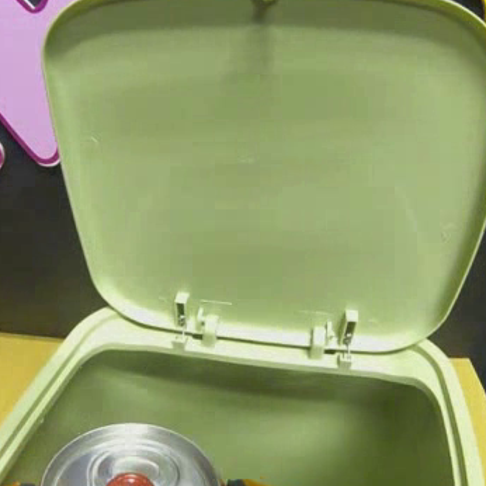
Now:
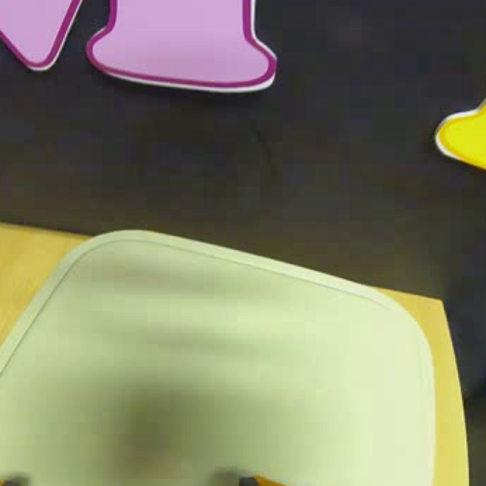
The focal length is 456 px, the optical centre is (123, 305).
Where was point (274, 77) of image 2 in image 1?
hidden
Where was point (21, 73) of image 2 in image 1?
[33, 171]
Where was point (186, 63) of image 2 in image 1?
hidden
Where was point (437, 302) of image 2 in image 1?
[466, 358]
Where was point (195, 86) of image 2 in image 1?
hidden
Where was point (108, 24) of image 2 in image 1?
hidden
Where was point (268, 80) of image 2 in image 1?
hidden
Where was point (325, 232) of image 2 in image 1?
hidden
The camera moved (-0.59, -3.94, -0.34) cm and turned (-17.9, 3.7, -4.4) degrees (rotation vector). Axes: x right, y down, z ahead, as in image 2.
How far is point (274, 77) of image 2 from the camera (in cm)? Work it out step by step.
In image 1: hidden, so can't triangulate
Estimated depth ≈ 29.6 cm
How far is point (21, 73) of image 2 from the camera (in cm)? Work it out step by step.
In image 1: (33, 171)
Lens distortion: too large to triangulate
Estimated depth ≈ 34.6 cm
